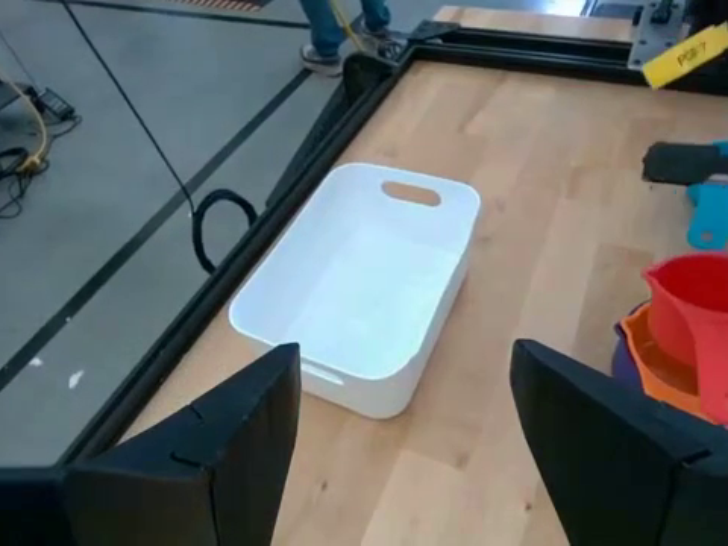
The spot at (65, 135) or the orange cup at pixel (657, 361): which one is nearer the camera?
Comparing the spot at (65, 135) and the orange cup at pixel (657, 361), the smaller distance from the camera belongs to the orange cup at pixel (657, 361).
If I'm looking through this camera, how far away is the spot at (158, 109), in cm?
The range from the camera to the spot at (158, 109) is 236.2 cm.
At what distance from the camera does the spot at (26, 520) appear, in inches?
In camera coordinates, the spot at (26, 520) has a depth of 1.4 in.
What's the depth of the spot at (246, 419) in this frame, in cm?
The estimated depth of the spot at (246, 419) from the camera is 6.8 cm.
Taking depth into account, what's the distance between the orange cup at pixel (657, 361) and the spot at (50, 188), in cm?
The orange cup at pixel (657, 361) and the spot at (50, 188) are 236.0 cm apart.
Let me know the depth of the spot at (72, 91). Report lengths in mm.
The range from the camera to the spot at (72, 91) is 2602 mm.
